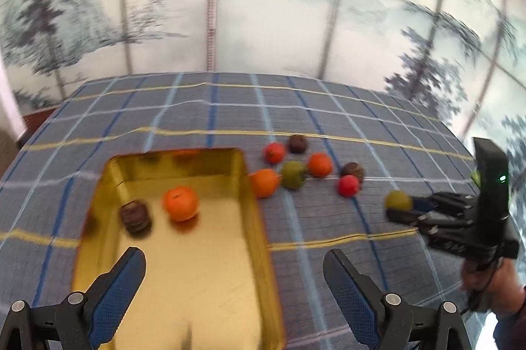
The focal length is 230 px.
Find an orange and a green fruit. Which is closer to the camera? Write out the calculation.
Orange: pixel (181, 202), depth: about 24.9 cm
Green fruit: pixel (293, 173), depth: about 29.2 cm
Depths: 24.9 < 29.2
Answer: orange
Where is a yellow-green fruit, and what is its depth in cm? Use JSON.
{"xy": [398, 200], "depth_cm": 21.1}
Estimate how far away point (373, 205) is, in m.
0.298
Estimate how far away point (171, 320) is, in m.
0.188
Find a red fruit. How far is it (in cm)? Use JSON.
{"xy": [275, 153], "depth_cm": 32.9}
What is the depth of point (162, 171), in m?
0.298
